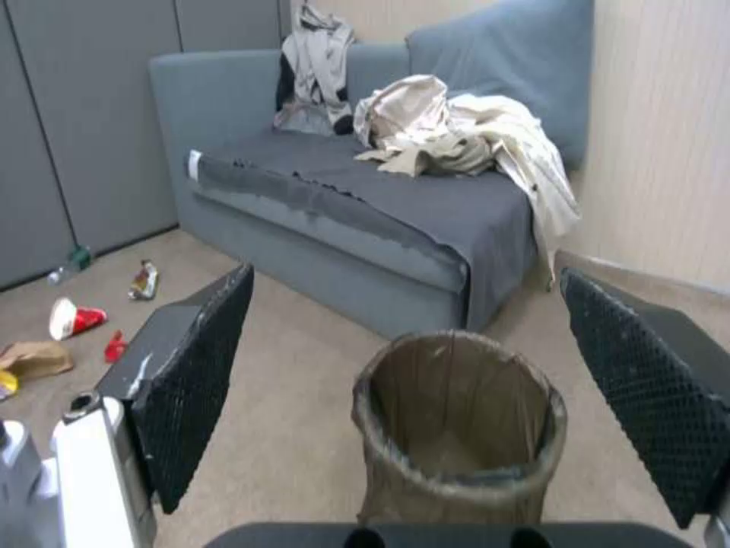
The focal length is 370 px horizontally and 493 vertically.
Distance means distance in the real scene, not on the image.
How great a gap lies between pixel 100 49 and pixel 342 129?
0.945 meters

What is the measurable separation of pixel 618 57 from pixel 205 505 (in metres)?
1.421

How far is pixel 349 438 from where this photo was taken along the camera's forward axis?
78.4cm

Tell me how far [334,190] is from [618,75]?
36.54 inches

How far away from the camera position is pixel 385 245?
0.912 metres

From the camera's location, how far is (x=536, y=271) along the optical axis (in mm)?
1251

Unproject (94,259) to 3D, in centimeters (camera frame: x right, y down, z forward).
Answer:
(-110.5, -7.0, 151.0)

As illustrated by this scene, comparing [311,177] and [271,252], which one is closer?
[311,177]

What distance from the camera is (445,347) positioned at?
0.577m

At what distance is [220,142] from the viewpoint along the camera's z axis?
1.612 metres

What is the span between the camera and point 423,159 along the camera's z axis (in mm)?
1083

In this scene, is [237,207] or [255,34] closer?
[237,207]

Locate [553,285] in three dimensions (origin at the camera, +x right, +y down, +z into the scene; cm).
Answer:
(60.3, 1.0, 120.9)

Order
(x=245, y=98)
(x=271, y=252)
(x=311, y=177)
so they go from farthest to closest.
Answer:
(x=245, y=98) → (x=271, y=252) → (x=311, y=177)

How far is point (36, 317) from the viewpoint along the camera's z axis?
1.175 meters

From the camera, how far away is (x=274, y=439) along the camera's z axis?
783mm

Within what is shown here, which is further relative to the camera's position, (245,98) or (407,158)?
(245,98)

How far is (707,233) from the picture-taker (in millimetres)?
1132

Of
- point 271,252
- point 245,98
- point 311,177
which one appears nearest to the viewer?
point 311,177

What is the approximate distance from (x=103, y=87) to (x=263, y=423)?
50.52 inches

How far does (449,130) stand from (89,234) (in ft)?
4.672

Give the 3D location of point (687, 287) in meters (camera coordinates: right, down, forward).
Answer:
(0.997, 0.012, 1.167)

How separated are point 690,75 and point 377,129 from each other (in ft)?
3.030
